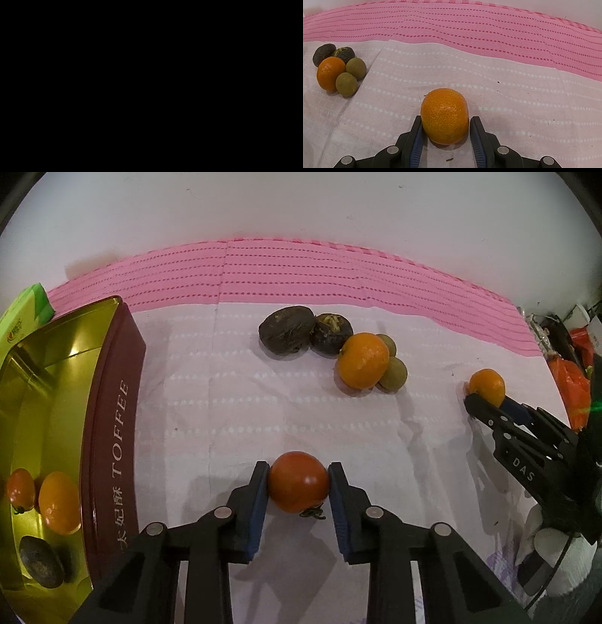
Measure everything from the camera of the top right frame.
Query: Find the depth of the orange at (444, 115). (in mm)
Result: 103
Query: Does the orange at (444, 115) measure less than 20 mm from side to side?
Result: no
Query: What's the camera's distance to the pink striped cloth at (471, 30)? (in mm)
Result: 219
